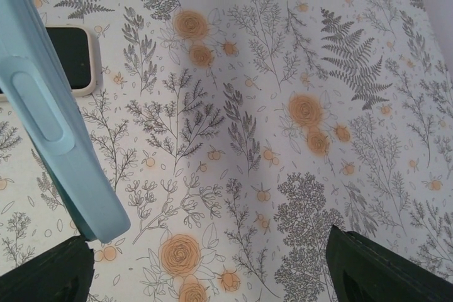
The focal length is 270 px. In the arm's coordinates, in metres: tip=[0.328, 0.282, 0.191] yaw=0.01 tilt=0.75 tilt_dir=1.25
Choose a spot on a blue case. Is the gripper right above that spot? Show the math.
Blue case: pixel (6, 29)
Going straight down, the gripper lands at: (166, 234)
Error right in the image ~ -0.062 m
Error up in the image ~ 0.055 m
Image right, in the arm's axes = (cos(yaw), sin(yaw)) = (cos(0.01), sin(0.01)) = (1.000, 0.010)
Image up, in the arm's axes = (-sin(yaw), cos(yaw)) = (-0.010, 1.000)
Move = error right * image right + error up * image up = -0.062 * (1.000, 0.010) + 0.055 * (-0.010, 1.000) = (-0.063, 0.054) m
Goal = tip + move = (0.328, 0.282) + (-0.063, 0.054) = (0.265, 0.336) m
Distance to move = sqrt((-0.063)**2 + 0.054**2) = 0.083 m
Lined up (within 0.02 m)? 0.083 >= 0.02, so no
